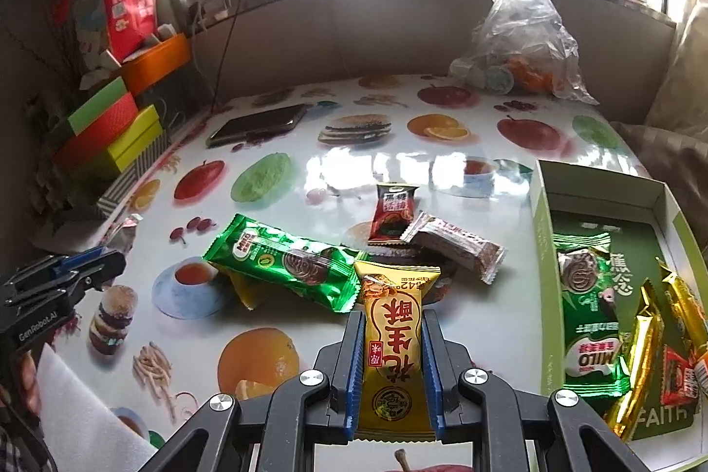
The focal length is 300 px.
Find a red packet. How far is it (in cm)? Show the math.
Location: (393, 217)
Edges: (375, 211), (413, 217)
Span in the image = √((413 − 375)² + (217 − 211)²) = 38 px
Real span ≈ 3.3 cm
Depth = focal length × real span / span in the image = 300 × 3.3 / 38 = 26.1 cm
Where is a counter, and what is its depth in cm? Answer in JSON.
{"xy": [340, 164], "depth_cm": 31.6}
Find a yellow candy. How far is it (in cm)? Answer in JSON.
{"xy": [396, 340], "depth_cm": 10.5}
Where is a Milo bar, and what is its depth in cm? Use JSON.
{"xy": [587, 300], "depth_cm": 15.9}
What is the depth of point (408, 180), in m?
0.285
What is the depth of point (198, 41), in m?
0.471
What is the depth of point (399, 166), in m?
0.302
